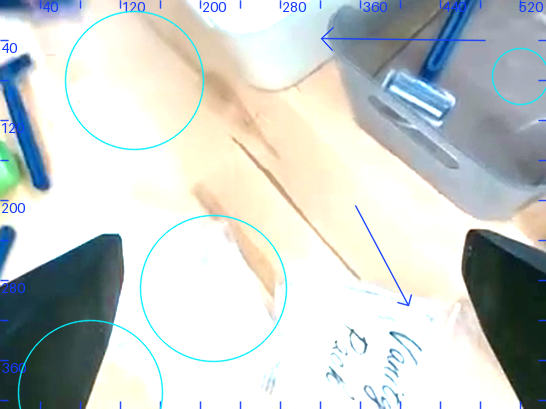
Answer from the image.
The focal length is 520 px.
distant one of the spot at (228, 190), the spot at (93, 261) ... the spot at (228, 190)
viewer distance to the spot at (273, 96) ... 34.7 cm
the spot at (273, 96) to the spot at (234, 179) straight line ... 6.3 cm
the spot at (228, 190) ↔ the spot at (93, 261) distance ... 24.0 cm
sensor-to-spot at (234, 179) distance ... 33.2 cm
